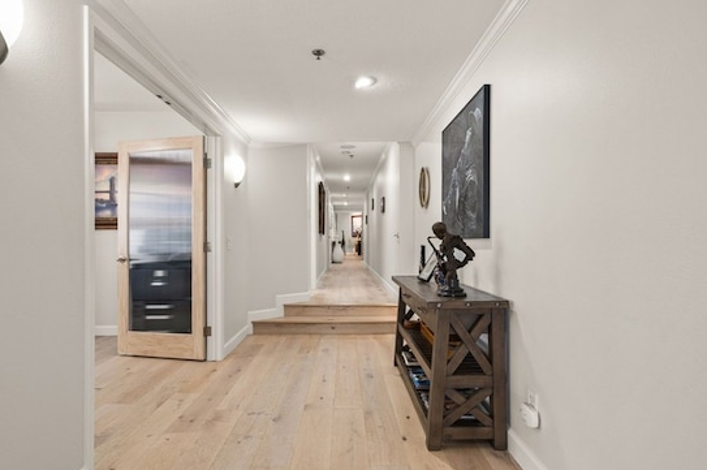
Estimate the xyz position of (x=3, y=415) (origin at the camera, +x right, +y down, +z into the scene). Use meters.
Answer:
(-1.19, 0.61, 1.33)

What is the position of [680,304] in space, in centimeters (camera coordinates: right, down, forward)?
(84, 18, 103)

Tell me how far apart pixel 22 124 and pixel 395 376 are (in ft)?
9.36

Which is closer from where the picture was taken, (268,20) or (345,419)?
(268,20)

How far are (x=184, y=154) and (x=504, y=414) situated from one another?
3.34 metres

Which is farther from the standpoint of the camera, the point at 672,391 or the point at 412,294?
the point at 412,294

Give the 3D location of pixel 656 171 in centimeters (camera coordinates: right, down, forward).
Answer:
(83, -18, 110)

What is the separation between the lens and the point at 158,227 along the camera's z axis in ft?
12.3

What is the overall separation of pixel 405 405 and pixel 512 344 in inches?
39.0

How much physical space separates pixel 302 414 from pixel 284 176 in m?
3.34

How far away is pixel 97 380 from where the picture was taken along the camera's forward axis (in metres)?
3.13

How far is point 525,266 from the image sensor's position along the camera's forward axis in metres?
1.91

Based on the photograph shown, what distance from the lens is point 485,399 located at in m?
2.12

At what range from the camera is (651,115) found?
1119 mm

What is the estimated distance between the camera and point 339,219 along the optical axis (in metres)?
19.8

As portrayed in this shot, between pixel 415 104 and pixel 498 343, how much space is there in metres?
2.16

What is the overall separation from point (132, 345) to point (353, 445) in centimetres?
267

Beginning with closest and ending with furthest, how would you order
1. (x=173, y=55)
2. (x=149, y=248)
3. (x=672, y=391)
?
(x=672, y=391) → (x=173, y=55) → (x=149, y=248)

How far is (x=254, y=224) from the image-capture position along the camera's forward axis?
16.6 feet

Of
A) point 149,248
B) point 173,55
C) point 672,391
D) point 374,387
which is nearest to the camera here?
point 672,391

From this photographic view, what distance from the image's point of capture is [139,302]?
3775 millimetres

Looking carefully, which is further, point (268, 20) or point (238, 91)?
point (238, 91)

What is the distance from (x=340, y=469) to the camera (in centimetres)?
194
